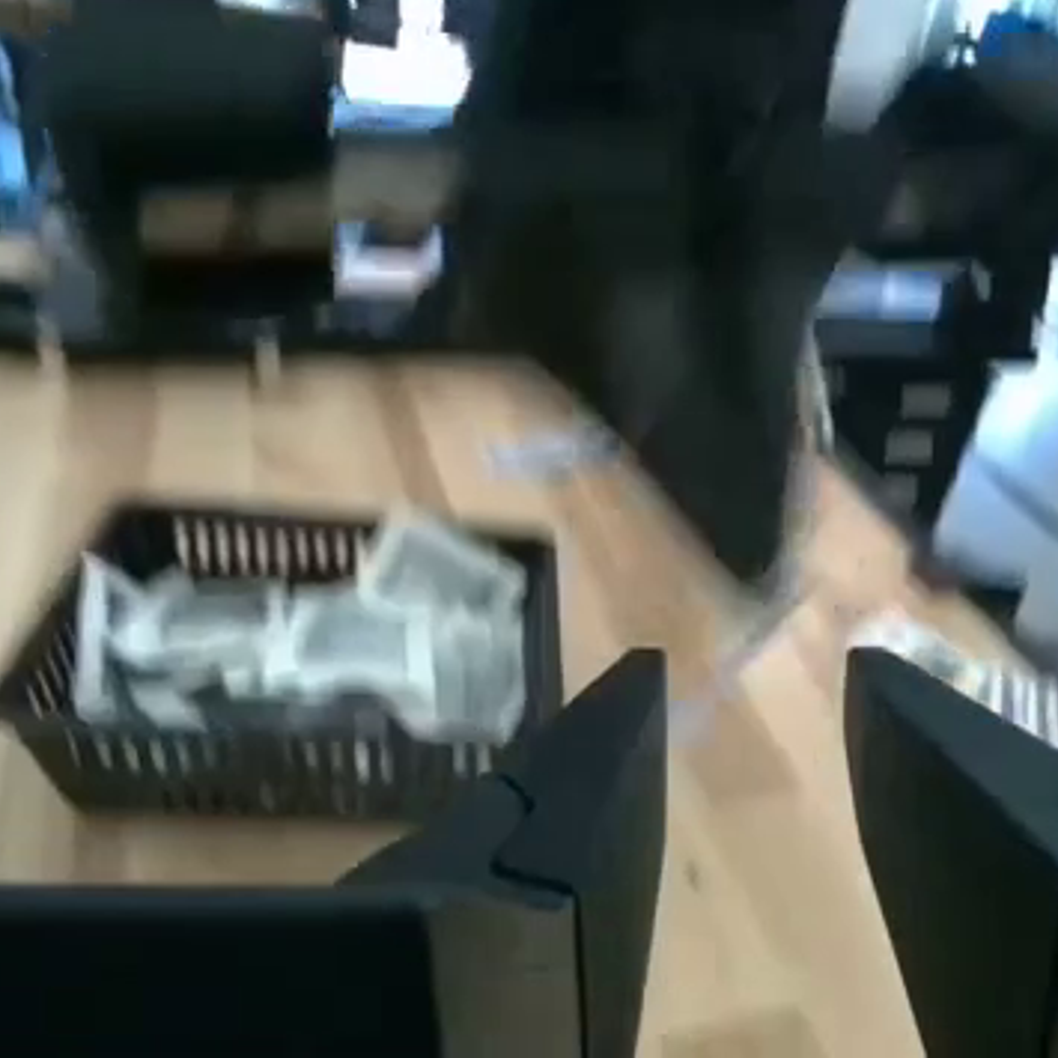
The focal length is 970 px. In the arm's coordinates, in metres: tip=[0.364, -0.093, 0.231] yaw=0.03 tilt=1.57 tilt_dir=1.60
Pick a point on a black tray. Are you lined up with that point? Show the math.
Black tray: pixel (353, 773)
Spot straight below the gripper: below the picture
Offset right in the picture ~ -0.099 m
Offset up in the picture ~ 0.152 m
Picture right, in the arm's axes = (cos(yaw), sin(yaw)) = (cos(0.03), sin(0.03)) = (1.000, 0.030)
Picture up, in the arm's axes = (-sin(yaw), cos(yaw)) = (-0.030, 1.000)
Move = offset right * picture right + offset up * picture up = -0.099 * (1.000, 0.030) + 0.152 * (-0.030, 1.000) = (-0.104, 0.149) m
Goal = tip + move = (0.364, -0.093) + (-0.104, 0.149) = (0.260, 0.056) m
Length of the move = sqrt((-0.104)**2 + 0.149**2) = 0.182 m
Lined up (within 0.02 m)? 0.182 >= 0.02, so no
